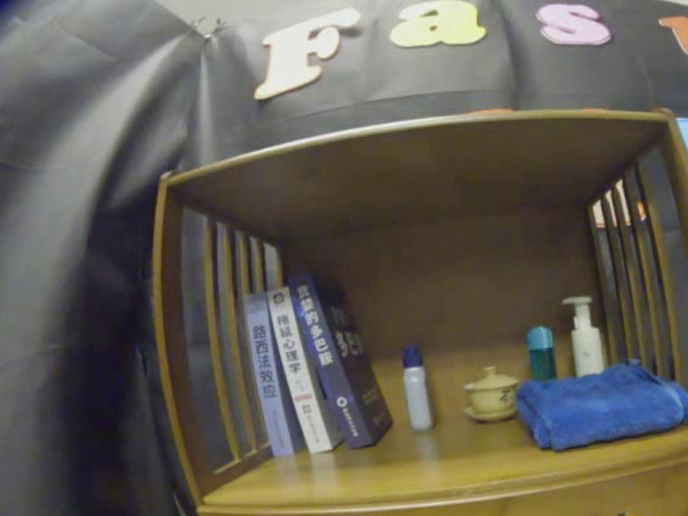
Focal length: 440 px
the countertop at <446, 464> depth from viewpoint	15.1 inches
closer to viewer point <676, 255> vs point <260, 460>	Point <260, 460>
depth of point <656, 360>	16.1 inches
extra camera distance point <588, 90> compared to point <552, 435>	20.2 inches
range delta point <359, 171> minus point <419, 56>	-19.5 inches
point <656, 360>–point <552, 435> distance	7.7 inches
